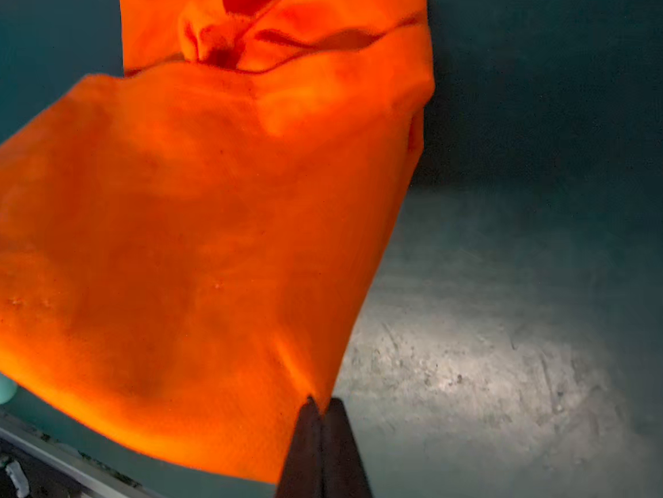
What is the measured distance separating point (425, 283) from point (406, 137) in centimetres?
7.2

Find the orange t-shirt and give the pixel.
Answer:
(178, 240)

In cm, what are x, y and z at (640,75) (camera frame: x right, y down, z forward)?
(12.3, -6.5, 15.4)

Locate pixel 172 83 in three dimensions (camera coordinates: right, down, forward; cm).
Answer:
(-9.0, -8.8, 20.7)

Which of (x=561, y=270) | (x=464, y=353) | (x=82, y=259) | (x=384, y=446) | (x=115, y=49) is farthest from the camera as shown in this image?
(x=115, y=49)

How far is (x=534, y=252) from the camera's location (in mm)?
180

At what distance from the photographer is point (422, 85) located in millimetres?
176

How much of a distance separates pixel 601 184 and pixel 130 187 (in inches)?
8.26

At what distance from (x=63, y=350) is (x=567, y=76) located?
218 millimetres

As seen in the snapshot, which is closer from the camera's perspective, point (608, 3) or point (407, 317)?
point (608, 3)

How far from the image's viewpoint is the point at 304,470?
7.5 centimetres

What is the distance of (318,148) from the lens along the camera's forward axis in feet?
0.612

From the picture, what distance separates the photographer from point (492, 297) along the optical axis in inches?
7.52

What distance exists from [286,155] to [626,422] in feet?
0.605

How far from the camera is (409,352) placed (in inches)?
8.38

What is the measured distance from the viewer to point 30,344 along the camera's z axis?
130 millimetres

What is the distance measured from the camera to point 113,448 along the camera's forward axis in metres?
0.341

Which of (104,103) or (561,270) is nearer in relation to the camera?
(561,270)
